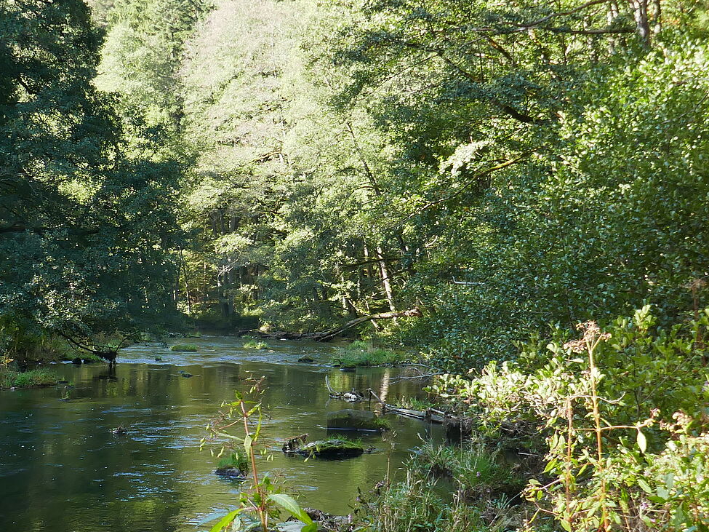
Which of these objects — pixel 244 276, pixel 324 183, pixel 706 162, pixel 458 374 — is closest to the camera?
pixel 706 162

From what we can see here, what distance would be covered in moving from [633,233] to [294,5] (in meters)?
36.2

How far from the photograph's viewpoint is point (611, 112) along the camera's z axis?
35.4 feet

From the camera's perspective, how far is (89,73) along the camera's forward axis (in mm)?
23056

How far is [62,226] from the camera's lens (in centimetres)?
2187

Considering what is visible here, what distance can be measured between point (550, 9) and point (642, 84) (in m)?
6.93

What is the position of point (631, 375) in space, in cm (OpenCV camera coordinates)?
(218, 91, 721)

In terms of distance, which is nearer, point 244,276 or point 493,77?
point 493,77

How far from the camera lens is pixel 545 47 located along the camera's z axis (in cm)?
1852

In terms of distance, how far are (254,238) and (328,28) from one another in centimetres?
2372

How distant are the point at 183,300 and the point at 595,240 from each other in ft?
128

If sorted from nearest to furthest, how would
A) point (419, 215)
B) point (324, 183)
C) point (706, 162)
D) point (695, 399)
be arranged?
1. point (695, 399)
2. point (706, 162)
3. point (419, 215)
4. point (324, 183)

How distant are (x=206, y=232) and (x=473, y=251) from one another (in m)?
30.9

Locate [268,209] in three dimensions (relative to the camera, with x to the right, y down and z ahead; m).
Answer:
(-4.23, -2.61, 40.67)

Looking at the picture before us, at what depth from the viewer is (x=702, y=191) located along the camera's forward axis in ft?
31.9

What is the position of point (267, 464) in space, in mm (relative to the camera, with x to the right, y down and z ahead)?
(-1240, 2805, 11766)

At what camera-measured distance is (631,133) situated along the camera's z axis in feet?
33.8

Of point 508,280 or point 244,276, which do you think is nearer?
point 508,280

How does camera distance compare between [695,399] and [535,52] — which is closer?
[695,399]

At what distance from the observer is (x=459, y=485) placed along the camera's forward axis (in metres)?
9.92

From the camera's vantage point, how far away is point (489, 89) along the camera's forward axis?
53.0 ft

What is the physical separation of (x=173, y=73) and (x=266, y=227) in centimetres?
1409

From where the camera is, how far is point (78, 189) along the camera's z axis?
23.5 m
